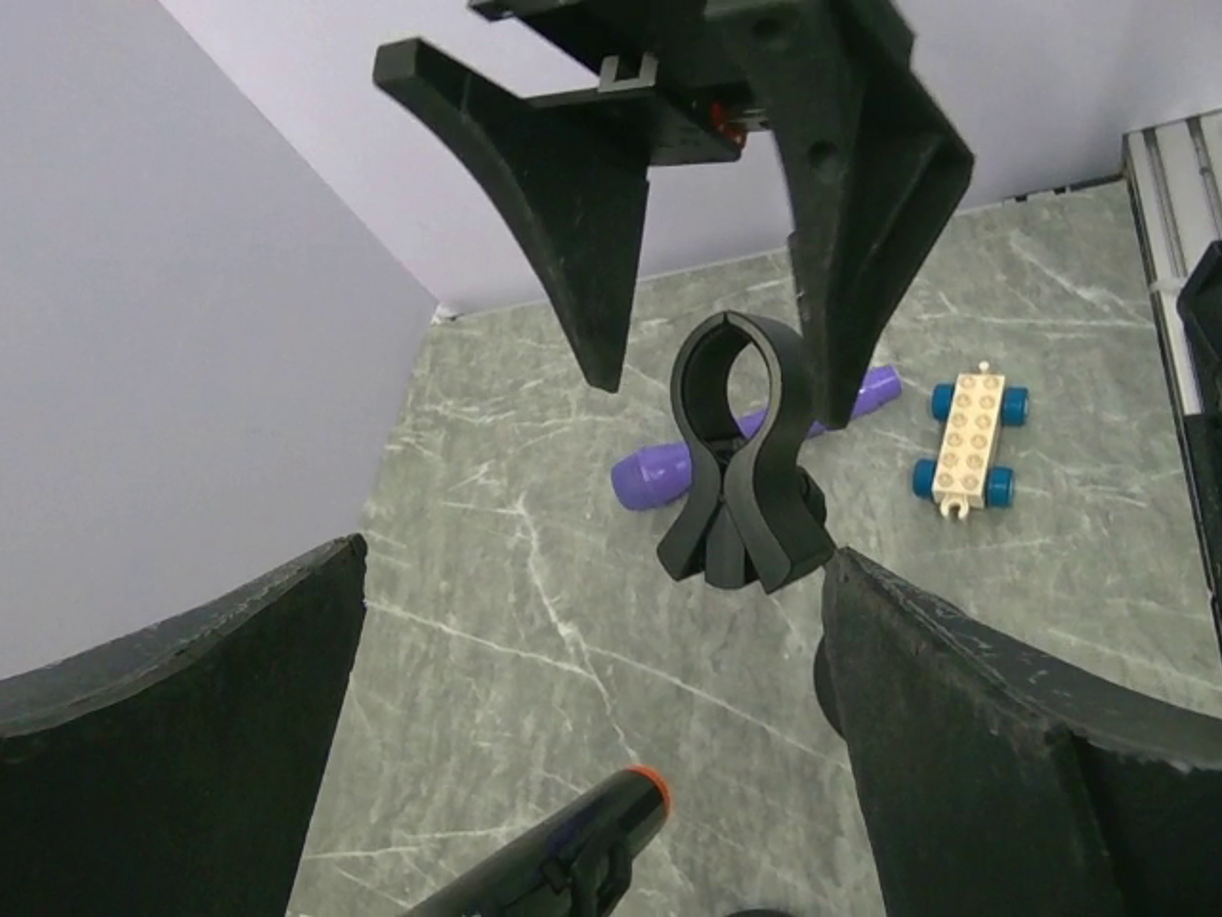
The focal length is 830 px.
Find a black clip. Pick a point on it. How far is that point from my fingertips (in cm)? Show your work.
Where the fingertips would meet: at (592, 560), depth ≈ 14.9 cm
Black clip: at (749, 533), depth ≈ 28.6 cm
Ahead = object depth - fingertip depth = 28.6 - 14.9 = 13.7 cm
Right of the fingertips ≈ 4.9 cm
Down from the fingertips ≈ 0.7 cm
Total distance = √(ahead² + right² + down²) = √(13.7² + 4.9² + 0.7²) = 14.6 cm
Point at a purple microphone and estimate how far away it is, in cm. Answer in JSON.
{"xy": [653, 472], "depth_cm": 65.1}
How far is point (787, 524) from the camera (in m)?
0.293
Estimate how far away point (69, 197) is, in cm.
61.2
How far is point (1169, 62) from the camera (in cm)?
61.1
